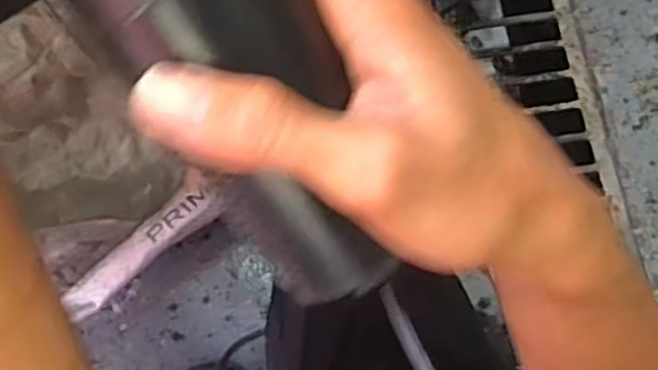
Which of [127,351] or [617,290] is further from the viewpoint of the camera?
[127,351]

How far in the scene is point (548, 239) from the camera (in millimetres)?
216

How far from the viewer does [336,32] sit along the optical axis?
0.209 metres

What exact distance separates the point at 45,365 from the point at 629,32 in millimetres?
1058

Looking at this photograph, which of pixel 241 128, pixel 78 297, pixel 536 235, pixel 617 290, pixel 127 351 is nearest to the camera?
pixel 241 128

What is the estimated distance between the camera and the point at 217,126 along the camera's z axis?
7.19 inches

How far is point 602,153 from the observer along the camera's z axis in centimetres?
104.5

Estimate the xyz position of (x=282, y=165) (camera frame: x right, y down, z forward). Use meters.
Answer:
(-0.012, -0.005, 0.185)

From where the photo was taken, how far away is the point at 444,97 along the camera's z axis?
7.85 inches

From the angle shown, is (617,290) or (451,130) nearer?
(451,130)

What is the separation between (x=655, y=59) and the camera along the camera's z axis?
1.082m

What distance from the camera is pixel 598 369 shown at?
300 millimetres

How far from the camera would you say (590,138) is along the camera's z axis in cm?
105.8

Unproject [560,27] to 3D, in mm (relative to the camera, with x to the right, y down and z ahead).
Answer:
(367, -250, 1099)

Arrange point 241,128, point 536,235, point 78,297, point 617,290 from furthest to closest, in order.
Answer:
point 78,297
point 617,290
point 536,235
point 241,128

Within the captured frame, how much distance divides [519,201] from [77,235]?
0.516 metres

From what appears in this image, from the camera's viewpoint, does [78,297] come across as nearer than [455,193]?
No

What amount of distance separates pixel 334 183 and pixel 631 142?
0.981 meters

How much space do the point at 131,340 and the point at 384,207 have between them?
0.833 meters

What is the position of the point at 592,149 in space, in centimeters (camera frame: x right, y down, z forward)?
(39.7, -5.4, 105.2)

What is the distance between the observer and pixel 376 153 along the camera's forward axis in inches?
7.29

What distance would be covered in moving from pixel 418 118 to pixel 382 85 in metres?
0.015

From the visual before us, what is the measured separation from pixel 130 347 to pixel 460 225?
829 millimetres
